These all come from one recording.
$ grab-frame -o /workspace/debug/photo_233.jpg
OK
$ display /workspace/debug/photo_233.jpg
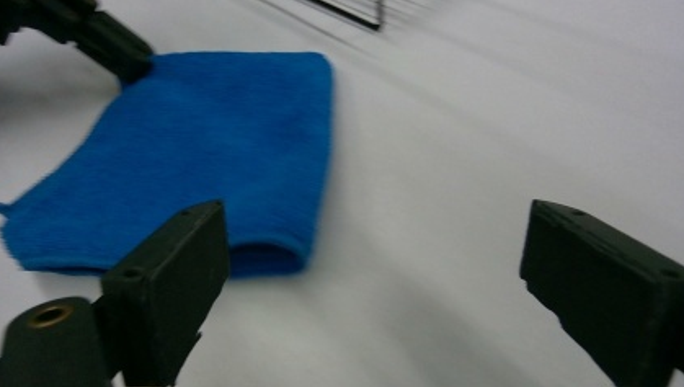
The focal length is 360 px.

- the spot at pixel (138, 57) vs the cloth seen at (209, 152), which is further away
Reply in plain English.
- The spot at pixel (138, 57) lies farther out.
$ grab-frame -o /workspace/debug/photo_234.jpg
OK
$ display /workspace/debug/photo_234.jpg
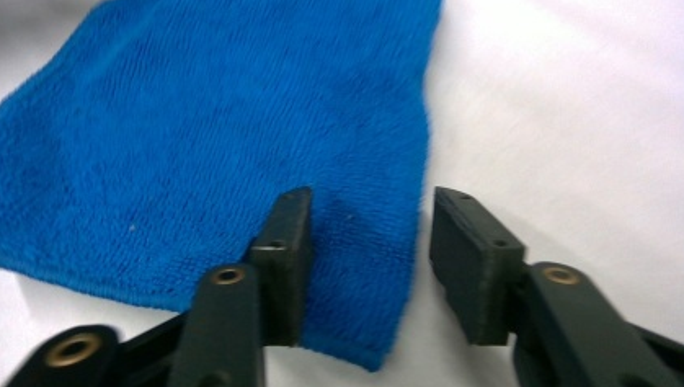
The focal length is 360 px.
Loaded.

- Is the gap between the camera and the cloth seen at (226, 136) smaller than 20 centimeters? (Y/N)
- Y
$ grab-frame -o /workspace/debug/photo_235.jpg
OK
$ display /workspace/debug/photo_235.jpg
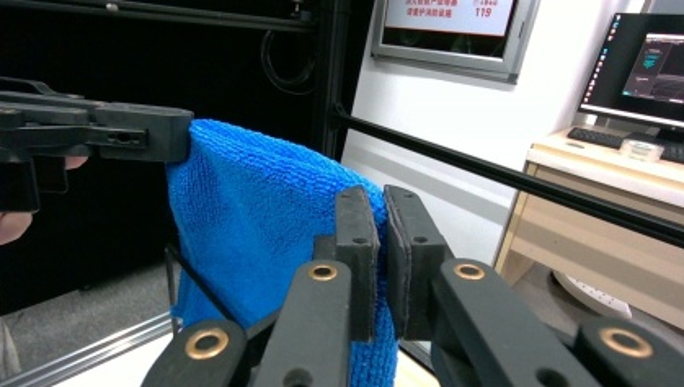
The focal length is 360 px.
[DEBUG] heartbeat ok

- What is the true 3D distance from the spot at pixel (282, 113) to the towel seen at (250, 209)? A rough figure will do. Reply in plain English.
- Around 141 centimeters.
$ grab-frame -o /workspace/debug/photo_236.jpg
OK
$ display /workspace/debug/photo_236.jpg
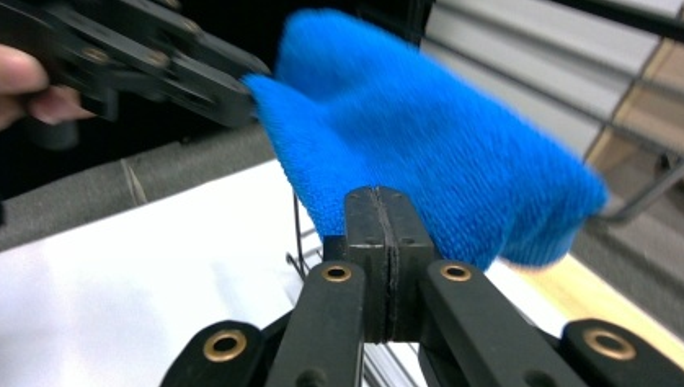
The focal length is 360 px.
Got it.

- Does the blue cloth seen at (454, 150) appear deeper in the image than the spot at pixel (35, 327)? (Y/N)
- N
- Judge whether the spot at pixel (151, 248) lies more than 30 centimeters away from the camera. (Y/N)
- Y
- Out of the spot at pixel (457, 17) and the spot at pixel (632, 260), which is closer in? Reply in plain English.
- I'd say the spot at pixel (632, 260).
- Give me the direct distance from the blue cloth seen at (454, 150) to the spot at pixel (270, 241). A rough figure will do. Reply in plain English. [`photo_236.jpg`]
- It's about 32 centimeters.
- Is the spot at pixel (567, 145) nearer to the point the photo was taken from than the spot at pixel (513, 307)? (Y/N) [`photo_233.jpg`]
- N
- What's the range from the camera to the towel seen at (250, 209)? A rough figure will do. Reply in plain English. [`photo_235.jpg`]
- It's roughly 15 centimeters from the lens.
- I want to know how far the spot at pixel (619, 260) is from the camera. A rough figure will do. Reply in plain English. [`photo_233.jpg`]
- It's 7 centimeters away.
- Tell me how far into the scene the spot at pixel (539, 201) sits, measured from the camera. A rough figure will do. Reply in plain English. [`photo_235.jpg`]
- 123 centimeters.
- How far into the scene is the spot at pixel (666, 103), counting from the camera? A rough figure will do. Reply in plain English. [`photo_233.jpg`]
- Approximately 20 centimeters.
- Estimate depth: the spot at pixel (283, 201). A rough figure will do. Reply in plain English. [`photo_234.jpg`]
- The depth is 9 centimeters.
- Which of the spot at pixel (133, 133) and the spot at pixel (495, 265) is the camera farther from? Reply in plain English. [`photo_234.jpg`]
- The spot at pixel (133, 133) sits farther back.
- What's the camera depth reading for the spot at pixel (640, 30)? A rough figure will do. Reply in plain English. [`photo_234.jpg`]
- Roughly 14 centimeters from the viewpoint.
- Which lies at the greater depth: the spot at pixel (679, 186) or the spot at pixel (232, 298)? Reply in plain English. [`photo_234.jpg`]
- It's the spot at pixel (679, 186).
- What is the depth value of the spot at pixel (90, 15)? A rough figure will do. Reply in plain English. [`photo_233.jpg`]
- 22 centimeters.
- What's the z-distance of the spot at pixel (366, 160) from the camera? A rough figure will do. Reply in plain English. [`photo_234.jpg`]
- The camera is 10 centimeters from the spot at pixel (366, 160).
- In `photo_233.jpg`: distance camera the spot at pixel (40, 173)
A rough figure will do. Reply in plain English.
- I'd estimate 21 centimeters.
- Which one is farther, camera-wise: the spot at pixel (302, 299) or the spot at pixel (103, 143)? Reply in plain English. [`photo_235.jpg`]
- The spot at pixel (103, 143) sits farther back.
